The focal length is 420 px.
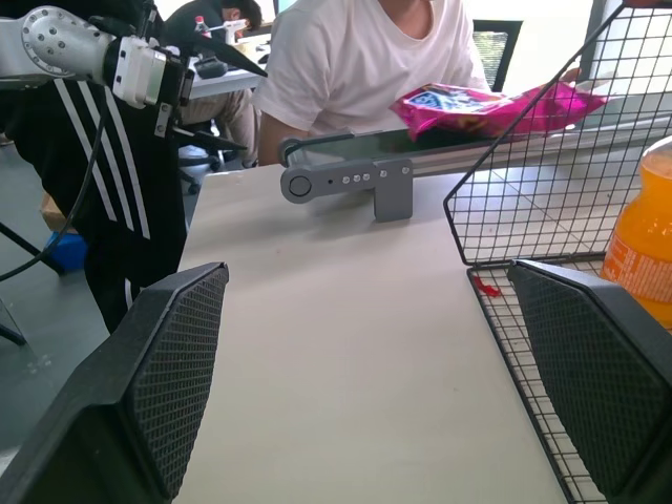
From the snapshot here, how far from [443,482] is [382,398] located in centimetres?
6.1

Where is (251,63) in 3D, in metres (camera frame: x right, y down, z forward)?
(-0.076, -0.181, 0.399)

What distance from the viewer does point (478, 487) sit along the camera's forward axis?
0.211 m

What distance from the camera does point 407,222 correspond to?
0.436m

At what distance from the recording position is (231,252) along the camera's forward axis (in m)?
0.432

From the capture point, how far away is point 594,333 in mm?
69

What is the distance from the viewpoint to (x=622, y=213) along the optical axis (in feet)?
0.929

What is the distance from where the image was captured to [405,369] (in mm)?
280

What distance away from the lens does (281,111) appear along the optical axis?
76.8 cm

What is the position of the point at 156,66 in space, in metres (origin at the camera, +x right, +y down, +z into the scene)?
(-0.154, -0.164, 0.365)

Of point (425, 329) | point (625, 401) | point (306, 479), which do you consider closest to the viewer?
point (625, 401)

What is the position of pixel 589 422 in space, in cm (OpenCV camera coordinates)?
(4.5, 3.0, 7.2)

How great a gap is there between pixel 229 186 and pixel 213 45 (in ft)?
0.850

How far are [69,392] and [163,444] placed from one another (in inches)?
0.64

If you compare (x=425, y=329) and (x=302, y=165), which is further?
(x=302, y=165)

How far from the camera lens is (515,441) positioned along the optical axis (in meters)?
0.229

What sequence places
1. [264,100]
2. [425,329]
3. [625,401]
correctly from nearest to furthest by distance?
[625,401], [425,329], [264,100]

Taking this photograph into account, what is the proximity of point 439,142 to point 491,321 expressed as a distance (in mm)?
228

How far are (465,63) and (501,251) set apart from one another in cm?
65.9

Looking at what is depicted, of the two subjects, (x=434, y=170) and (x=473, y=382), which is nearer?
(x=473, y=382)

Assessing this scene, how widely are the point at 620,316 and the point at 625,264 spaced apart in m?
0.262

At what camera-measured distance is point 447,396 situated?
0.259m

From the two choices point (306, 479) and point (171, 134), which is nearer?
point (306, 479)
